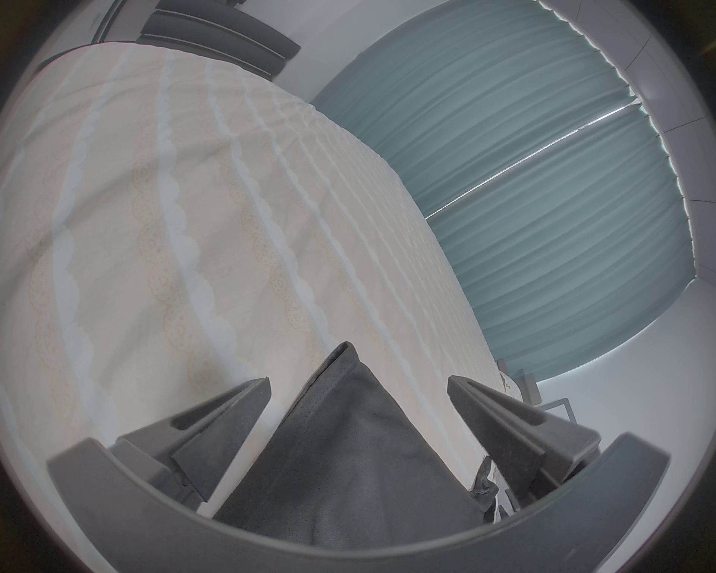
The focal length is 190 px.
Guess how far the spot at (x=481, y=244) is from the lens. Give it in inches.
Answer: The spot at (x=481, y=244) lies at roughly 47.6 inches from the camera.
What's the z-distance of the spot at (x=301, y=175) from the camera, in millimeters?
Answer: The spot at (x=301, y=175) is at a depth of 235 millimeters.
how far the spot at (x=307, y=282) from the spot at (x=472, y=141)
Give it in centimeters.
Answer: The distance of the spot at (x=307, y=282) from the spot at (x=472, y=141) is about 151.9 centimeters.
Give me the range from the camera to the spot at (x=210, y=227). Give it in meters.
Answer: In this image, the depth of the spot at (x=210, y=227) is roughly 0.114 meters.
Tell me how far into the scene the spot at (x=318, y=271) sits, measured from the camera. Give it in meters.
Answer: The camera sees the spot at (x=318, y=271) at a depth of 0.185 meters.
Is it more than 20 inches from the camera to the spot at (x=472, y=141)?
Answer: yes
